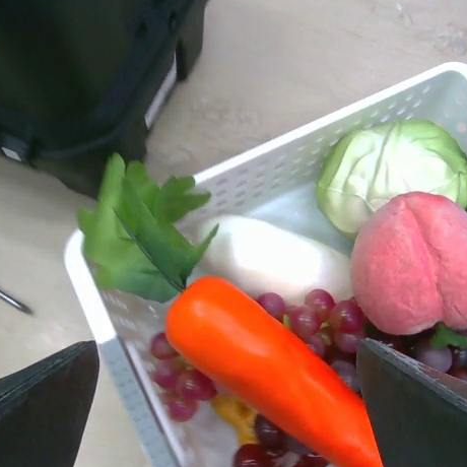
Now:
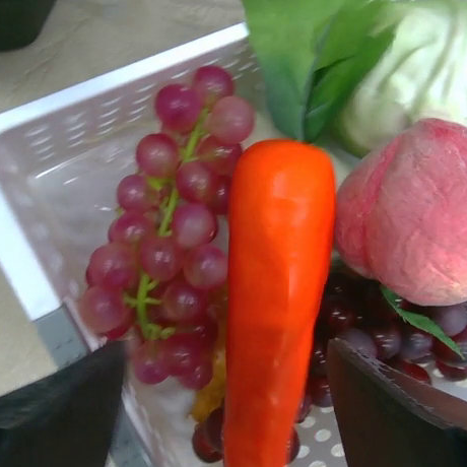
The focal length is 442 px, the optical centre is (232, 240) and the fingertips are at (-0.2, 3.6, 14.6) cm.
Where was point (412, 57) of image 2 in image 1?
[360, 162]
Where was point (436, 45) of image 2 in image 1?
[374, 152]
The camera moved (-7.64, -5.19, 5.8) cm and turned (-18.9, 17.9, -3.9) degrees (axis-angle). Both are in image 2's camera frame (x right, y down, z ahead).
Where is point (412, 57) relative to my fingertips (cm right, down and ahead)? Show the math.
In image 1: (360, 162)
Lens distortion: small
Without the rotation = (360, 162) rotated by (18.9, -17.9, 3.9) degrees = (234, 8)
Shift in x = 234 - 412 = -178 px
Pixels from centre = 234 - 232 = 2 px
Depth = (focal length × move right - pixels from centre × move ahead) / shift = (442 × (-7.64) - 2 × 5.8) / (-178) = (-3376.88 - 11.6) / (-178) = -3388.48 / (-178) = 19.0 cm
Right of the camera = (x - centre x) × depth / focal length = (412 - 232) × 19.0 / 442 = 7.7 cm
Down from the camera = (y - centre y) × depth / focal length = (57 - 240) × 19.0 / 442 = -7.9 cm
Offset = (right, down, depth) - fingertips = (7.7, -7.9, 19.0) - (-0.2, 3.6, 14.6) = (7.9, -11.5, 4.4) cm
Between the fingers? no
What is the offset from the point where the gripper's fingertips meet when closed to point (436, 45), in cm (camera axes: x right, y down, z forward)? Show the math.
In image 1: (374, 152)
Lens distortion: small
Without the rotation = (374, 152) rotated by (18.9, -17.9, 3.9) degrees = (250, -1)
Shift in x = 250 - 436 = -186 px
Pixels from centre = 250 - 232 = 18 px
Depth = (focal length × move right - pixels from centre × move ahead) / shift = (442 × (-7.64) - 18 × 5.8) / (-186) = (-3376.88 - 104.4) / (-186) = -3481.28 / (-186) = 18.7 cm
Right of the camera ≈ 8.7 cm
Down from the camera ≈ -8.4 cm
Offset = (right, down, depth) - fingertips = (8.7, -8.4, 18.7) - (-0.2, 3.6, 14.6) = (8.9, -12.0, 4.1) cm
Between the fingers? no
